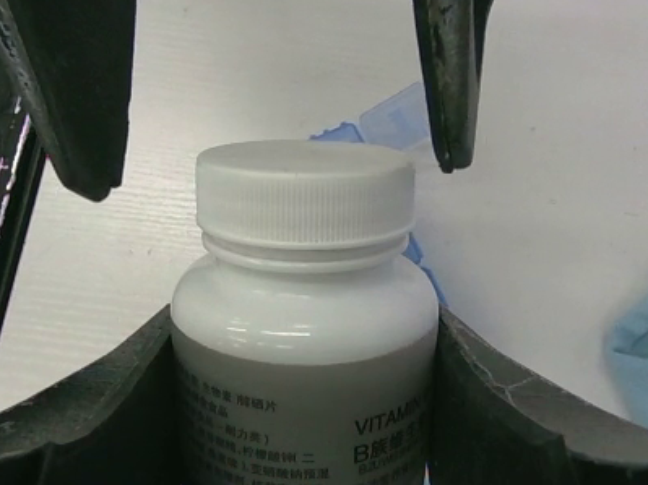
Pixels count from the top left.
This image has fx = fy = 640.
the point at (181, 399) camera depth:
0.115 m
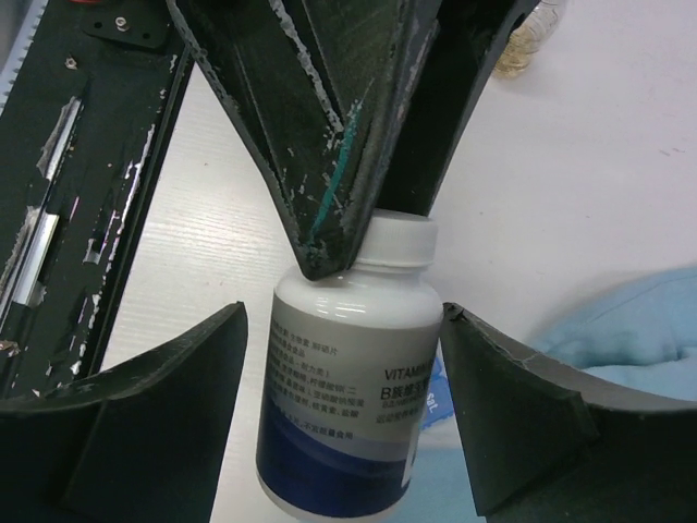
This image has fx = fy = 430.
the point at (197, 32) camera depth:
0.097 m
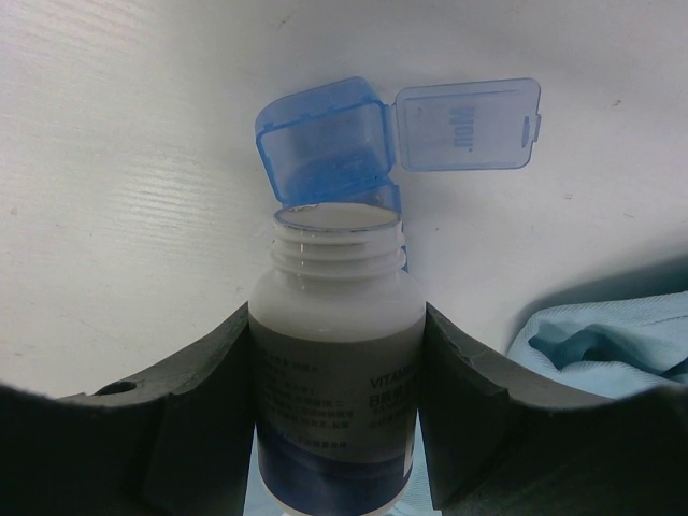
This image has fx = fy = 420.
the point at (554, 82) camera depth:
0.148 m
